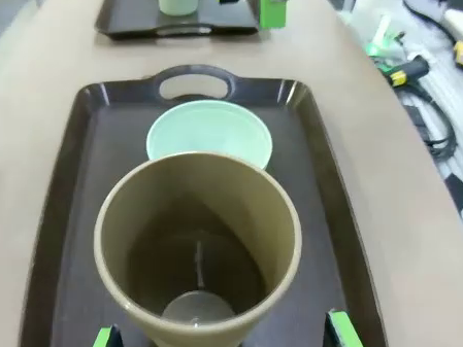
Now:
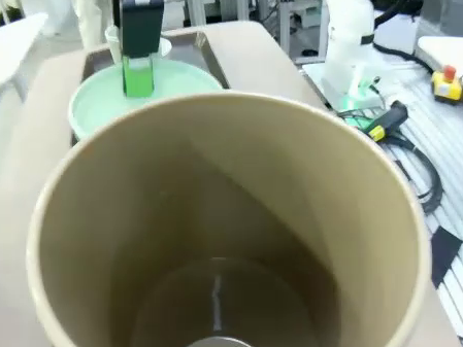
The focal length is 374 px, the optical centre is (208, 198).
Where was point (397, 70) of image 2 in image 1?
[422, 32]
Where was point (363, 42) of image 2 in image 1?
out of view
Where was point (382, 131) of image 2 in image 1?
[403, 77]
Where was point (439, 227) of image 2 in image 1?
[451, 174]
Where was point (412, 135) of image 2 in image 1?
[431, 89]
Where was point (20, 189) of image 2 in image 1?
[32, 64]
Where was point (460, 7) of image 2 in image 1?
out of view
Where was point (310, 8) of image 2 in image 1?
out of view
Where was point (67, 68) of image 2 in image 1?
out of view
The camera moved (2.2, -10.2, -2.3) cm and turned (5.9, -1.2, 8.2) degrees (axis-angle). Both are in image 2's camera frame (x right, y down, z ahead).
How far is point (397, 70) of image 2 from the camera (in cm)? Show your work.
In image 1: (422, 32)
Lens distortion: too large to triangulate
Estimated depth ≈ 98.9 cm
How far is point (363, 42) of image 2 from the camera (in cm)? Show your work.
In image 1: out of view, so can't triangulate
Estimated depth ≈ 78.8 cm
